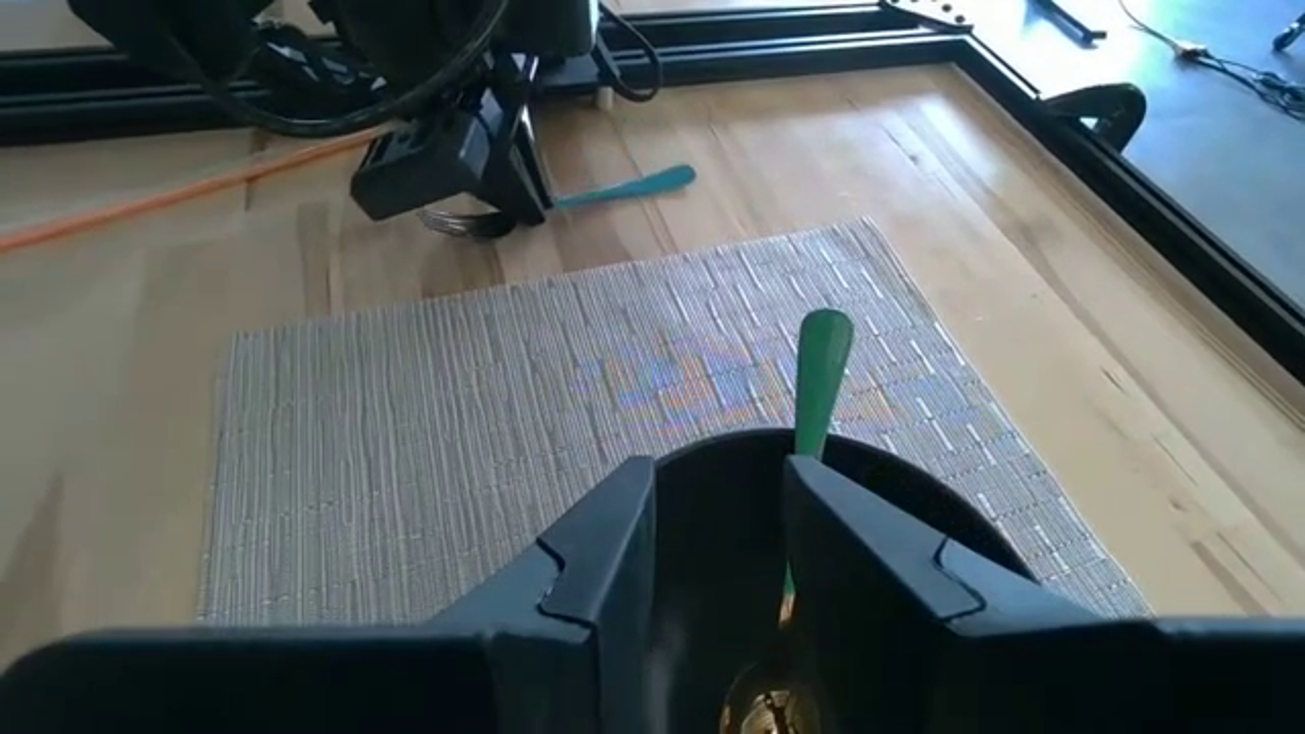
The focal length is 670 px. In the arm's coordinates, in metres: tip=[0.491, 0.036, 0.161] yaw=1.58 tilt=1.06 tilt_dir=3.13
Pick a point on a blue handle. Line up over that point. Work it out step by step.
Blue handle: at (624, 188)
Going straight down, the gripper lands at: (681, 705)
Error right in the picture ≈ -0.031 m
Error up in the picture ≈ 0.296 m
Picture right, in the arm's axes = (cos(yaw), sin(yaw)) = (cos(1.58), sin(1.58)) = (-0.009, 1.000)
Picture up, in the arm's axes = (-sin(yaw), cos(yaw)) = (-1.000, -0.009)
Move = error right · picture right + error up · picture up = -0.031 · (-0.009, 1.000) + 0.296 · (-1.000, -0.009) = (-0.296, -0.034) m
Target = tip + move = (0.491, 0.036) + (-0.296, -0.034) = (0.195, 0.002) m
Length of the move = √((-0.296)² + (-0.034)²) = 0.298 m
Lined up before the move (within 0.02 m)? 0.298 ≥ 0.02, so no
